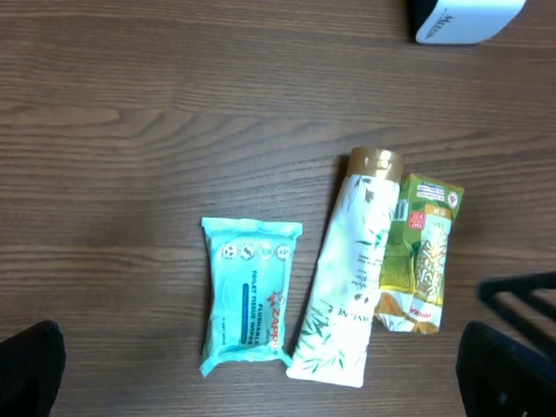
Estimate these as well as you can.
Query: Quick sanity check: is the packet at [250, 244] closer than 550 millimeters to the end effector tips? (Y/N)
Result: Y.
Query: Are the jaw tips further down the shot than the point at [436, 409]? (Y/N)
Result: N.
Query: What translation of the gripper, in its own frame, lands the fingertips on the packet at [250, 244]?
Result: Left: 3 millimeters; down: 95 millimeters; forward: 203 millimeters.
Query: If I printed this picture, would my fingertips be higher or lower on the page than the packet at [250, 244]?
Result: Lower.
